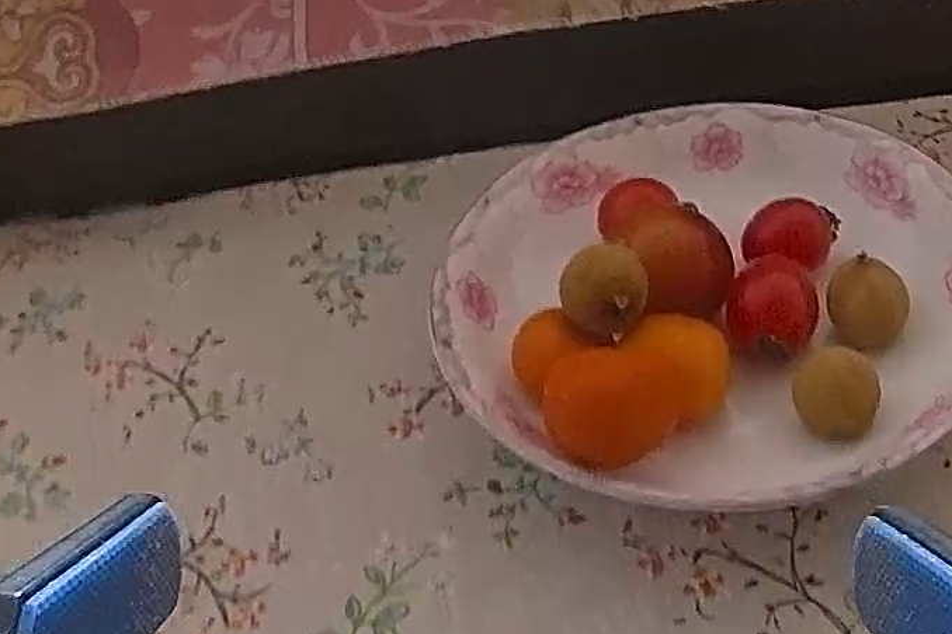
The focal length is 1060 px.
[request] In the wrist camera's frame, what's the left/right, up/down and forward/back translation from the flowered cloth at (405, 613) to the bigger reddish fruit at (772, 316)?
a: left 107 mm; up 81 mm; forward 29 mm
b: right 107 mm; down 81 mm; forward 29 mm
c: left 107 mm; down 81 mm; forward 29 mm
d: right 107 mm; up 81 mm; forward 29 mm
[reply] d: right 107 mm; up 81 mm; forward 29 mm
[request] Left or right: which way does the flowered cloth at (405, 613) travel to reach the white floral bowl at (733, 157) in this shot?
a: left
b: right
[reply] b: right
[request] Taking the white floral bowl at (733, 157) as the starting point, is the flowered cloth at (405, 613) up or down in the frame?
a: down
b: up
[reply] a: down
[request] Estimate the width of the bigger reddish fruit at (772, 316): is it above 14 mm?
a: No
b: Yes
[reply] b: Yes
